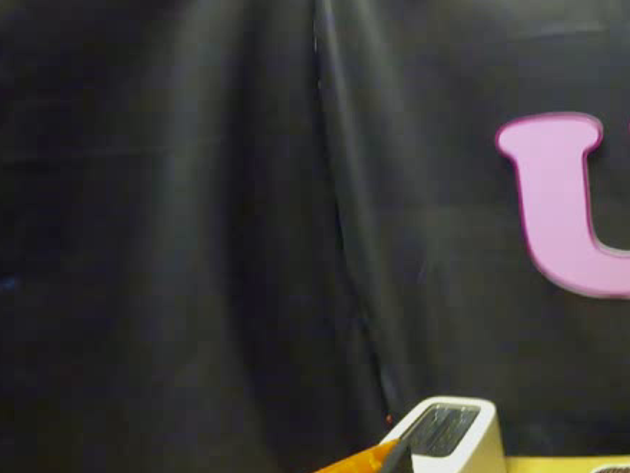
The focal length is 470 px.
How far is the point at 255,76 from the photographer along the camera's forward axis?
24.65 inches

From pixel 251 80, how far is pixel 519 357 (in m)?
0.598

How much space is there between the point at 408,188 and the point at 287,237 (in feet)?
0.648

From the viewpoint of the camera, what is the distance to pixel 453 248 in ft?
2.108

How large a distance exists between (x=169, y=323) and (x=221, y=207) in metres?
0.167

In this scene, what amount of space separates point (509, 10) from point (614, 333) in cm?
55.4

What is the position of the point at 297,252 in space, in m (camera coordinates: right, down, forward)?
(-0.026, 0.026, 0.663)

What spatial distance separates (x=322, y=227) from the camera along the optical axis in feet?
2.354

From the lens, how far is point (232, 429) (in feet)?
1.632

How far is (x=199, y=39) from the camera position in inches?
21.40

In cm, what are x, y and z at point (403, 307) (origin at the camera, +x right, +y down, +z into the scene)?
(13.6, 12.7, 70.6)

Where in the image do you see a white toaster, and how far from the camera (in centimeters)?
(456, 466), 44.2 centimeters

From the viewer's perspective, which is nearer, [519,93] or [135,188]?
[135,188]

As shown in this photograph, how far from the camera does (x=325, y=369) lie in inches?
26.04

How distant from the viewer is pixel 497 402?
639 mm

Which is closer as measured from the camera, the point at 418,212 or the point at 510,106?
the point at 510,106

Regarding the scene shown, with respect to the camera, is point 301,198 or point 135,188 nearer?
point 135,188

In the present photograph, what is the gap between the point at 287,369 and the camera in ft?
1.961
